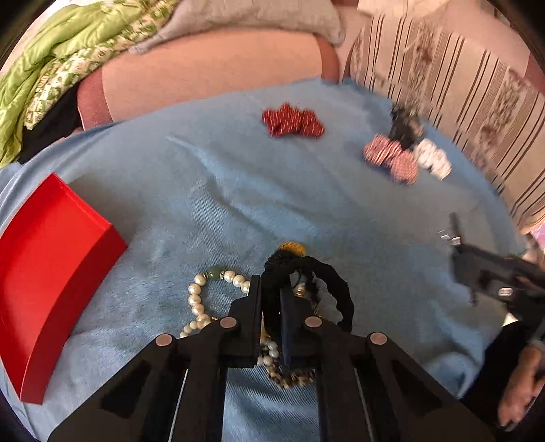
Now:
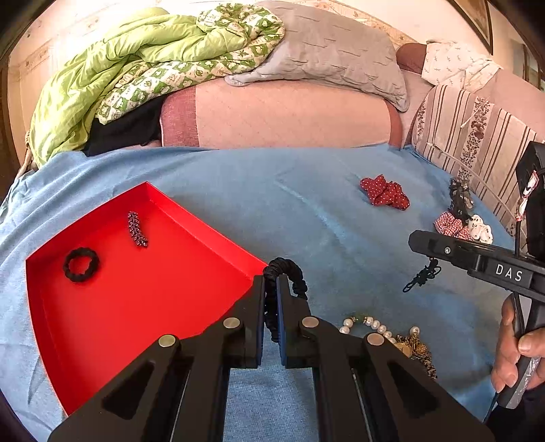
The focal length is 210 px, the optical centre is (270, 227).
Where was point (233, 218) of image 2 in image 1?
[118, 184]
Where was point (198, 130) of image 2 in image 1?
[109, 106]
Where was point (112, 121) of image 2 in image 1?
[37, 124]
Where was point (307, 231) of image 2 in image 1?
[184, 180]
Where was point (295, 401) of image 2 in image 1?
hidden
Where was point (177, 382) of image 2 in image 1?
on the gripper
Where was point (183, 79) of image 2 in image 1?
[89, 64]
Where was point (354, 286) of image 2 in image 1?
[224, 235]
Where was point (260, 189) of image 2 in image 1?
[151, 148]
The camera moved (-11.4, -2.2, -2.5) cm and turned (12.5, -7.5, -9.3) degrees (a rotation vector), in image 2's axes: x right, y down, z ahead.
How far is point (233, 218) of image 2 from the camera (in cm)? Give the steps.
Match in image 1: (118, 184)
Lens distortion: too large to triangulate
Depth by eye ≈ 28.1 cm
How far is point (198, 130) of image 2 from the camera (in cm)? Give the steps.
Match in image 1: (109, 106)
Lens distortion: too large to triangulate
Depth by eye ≈ 46.0 cm
